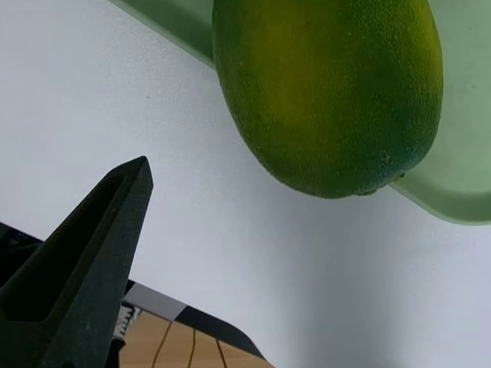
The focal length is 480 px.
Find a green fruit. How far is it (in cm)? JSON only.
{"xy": [325, 38], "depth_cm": 11.4}
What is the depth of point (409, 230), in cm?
23.4
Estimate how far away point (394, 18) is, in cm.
11.5
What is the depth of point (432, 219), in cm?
23.0
